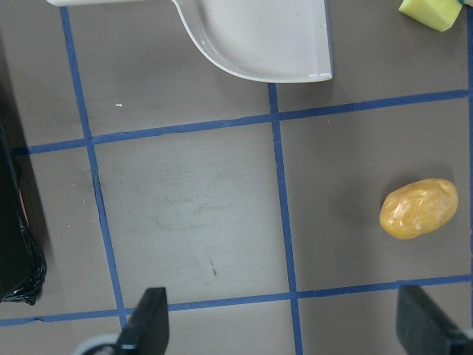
The dustpan is at a depth of forty-five centimetres.
With the gripper as reference, the dustpan sits to the left.
